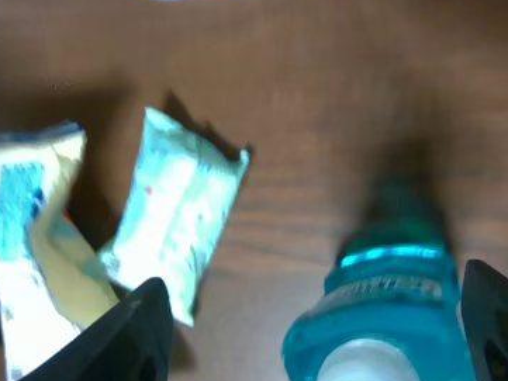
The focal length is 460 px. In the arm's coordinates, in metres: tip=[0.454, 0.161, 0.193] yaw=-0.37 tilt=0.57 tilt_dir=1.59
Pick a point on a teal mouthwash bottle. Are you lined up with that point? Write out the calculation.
Teal mouthwash bottle: at (373, 347)
Going straight down, the gripper lands at: (380, 228)
Offset right in the picture ≈ 0.010 m
Offset up in the picture ≈ -0.023 m
Picture right, in the arm's axes = (cos(yaw), sin(yaw)) = (cos(-0.37), sin(-0.37)) = (0.932, -0.362)
Picture up, in the arm's axes = (-sin(yaw), cos(yaw)) = (0.362, 0.932)
Move = offset right * picture right + offset up * picture up = 0.010 * (0.932, -0.362) + (-0.023) * (0.362, 0.932) = (0.001, -0.025) m
Goal = tip + move = (0.454, 0.161) + (0.001, -0.025) = (0.455, 0.136) m
Distance to move = sqrt(0.001^2 + (-0.025)^2) = 0.025 m
Lined up (within 0.02 m)? 0.025 >= 0.02, so no
